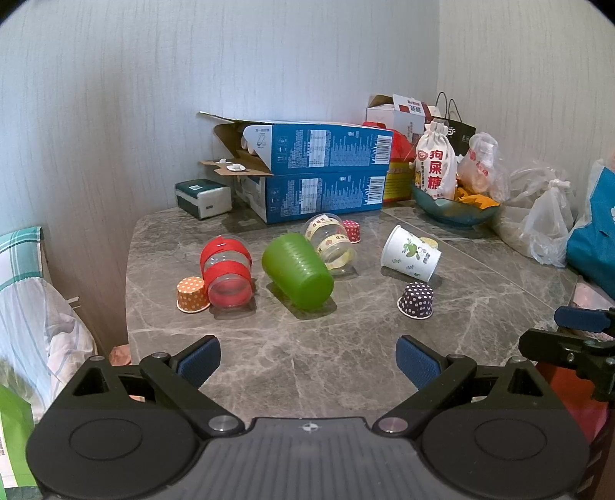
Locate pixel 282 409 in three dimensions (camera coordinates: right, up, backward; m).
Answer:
(-0.022, -0.117, -0.227)

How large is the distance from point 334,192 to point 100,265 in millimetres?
621

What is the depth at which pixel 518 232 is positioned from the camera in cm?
50.3

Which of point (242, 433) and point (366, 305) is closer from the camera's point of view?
point (242, 433)

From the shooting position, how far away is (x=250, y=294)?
0.33 meters

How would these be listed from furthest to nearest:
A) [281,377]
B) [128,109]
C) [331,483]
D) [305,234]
1. [128,109]
2. [305,234]
3. [281,377]
4. [331,483]

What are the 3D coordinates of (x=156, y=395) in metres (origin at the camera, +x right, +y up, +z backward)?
(-0.047, -0.038, -0.075)

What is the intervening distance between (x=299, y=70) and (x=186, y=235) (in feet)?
1.78

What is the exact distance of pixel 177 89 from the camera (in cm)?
52.1

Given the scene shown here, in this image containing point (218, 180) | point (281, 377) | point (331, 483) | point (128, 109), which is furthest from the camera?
point (218, 180)

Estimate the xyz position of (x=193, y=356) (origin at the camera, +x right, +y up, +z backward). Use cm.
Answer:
(-4.6, -3.4, -10.7)

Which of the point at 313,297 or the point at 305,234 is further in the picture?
the point at 305,234

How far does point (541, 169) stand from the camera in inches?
20.76

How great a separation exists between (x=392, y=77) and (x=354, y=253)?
2.537ft

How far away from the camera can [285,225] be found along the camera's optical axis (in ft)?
1.83

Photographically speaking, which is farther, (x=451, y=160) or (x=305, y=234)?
(x=451, y=160)

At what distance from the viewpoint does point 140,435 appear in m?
0.05

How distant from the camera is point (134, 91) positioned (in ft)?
1.53

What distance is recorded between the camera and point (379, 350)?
288 millimetres

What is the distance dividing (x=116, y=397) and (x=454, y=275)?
0.47 m

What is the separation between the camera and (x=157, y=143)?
1.852 feet

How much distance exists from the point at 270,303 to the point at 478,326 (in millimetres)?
269

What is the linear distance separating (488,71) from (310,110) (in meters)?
0.69
